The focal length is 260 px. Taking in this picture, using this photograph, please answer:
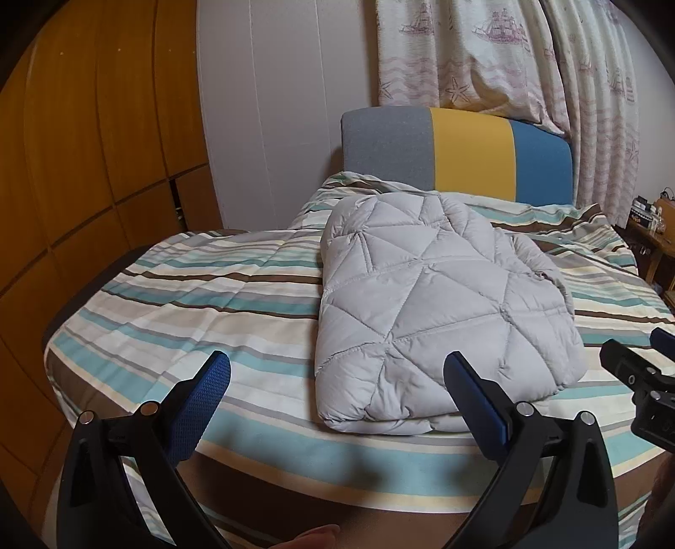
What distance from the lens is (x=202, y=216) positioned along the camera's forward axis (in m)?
1.455

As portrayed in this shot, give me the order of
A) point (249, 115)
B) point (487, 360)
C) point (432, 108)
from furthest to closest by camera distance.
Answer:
point (249, 115) > point (432, 108) > point (487, 360)

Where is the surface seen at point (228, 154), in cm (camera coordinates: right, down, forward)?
(-69.0, -81.3, 140.6)

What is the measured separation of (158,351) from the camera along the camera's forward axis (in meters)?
0.314

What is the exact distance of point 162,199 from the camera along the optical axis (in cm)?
111.1

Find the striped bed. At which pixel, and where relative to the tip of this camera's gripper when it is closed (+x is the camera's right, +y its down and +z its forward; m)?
(203,304), offset (-0.231, 0.001, 0.276)

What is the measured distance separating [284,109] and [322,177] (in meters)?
0.460

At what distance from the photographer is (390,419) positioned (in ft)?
0.584

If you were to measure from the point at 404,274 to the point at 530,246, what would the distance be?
0.197 meters

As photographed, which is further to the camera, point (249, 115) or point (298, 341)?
point (249, 115)

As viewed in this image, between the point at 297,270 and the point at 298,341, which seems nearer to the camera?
the point at 298,341

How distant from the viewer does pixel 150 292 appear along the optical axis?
17.94 inches

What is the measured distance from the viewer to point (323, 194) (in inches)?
34.93

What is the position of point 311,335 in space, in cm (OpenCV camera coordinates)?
(-3.3, 6.6, 32.8)

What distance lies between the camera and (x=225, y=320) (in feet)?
1.201

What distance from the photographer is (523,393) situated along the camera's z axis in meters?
0.166

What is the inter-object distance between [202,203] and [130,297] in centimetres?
119.9

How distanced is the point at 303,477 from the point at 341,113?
1433 mm
